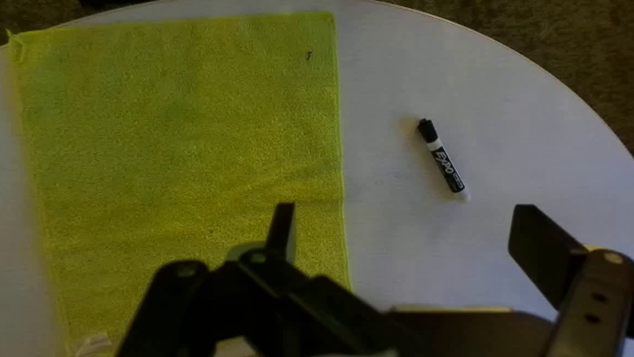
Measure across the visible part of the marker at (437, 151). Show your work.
Real span ≈ 10.8 cm
Edge pixels: (421, 119), (459, 193)
Apparent span = sqrt((459 - 421)^2 + (193 - 119)^2) = 83 px
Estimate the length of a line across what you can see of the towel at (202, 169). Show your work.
Real span ≈ 31.8 cm
Edge pixels: (35, 191), (341, 151)
Apparent span = sqrt((341 - 35)^2 + (191 - 151)^2) = 309 px
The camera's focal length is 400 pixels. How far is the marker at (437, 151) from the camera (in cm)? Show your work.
Depth = focal length * real span / apparent span = 400 * 10.8 / 83 = 52.0 cm
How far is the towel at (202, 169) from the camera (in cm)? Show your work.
Depth = focal length * real span / apparent span = 400 * 31.8 / 309 = 41.2 cm
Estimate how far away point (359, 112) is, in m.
0.47
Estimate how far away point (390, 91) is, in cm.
47.3
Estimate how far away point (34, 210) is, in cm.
40.3
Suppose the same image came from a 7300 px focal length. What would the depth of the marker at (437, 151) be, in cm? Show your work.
Depth = focal length * real span / apparent span = 7300 * 10.8 / 83 = 949.9 cm
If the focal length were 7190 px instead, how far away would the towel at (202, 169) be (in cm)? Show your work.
Depth = focal length * real span / apparent span = 7190 * 31.8 / 309 = 739.9 cm
